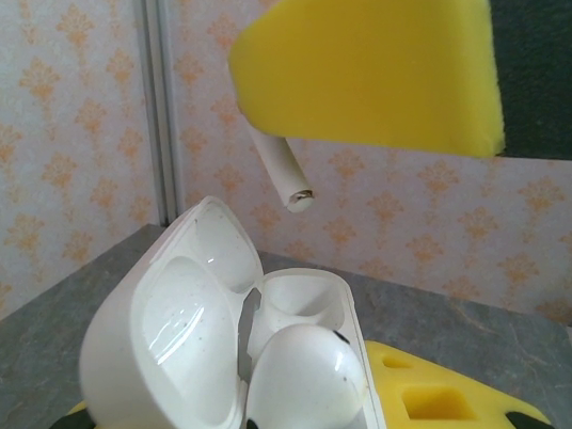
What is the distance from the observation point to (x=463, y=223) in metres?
0.632

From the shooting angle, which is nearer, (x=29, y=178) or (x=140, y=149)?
(x=29, y=178)

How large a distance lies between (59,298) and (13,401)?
0.174 meters

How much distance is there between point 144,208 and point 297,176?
754mm

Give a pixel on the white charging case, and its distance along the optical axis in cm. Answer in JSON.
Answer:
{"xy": [228, 367], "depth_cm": 6.3}

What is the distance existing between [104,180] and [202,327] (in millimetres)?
681

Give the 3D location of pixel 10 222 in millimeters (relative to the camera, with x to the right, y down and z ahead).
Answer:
(-353, 10, 543)

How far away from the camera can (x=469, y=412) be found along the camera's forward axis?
62mm

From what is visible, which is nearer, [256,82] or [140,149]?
[256,82]

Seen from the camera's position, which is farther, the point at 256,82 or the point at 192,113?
the point at 192,113

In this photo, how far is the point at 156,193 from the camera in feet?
2.640

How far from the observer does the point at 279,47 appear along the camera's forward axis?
0.062 meters

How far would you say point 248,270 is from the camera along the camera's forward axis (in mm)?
86

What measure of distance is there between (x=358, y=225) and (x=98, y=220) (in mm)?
423

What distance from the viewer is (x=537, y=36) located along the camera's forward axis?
0.051 metres

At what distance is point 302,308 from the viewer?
0.090 meters

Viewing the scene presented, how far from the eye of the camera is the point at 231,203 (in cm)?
78.4

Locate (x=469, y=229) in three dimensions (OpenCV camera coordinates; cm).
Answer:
(28.0, 2.4, 63.3)
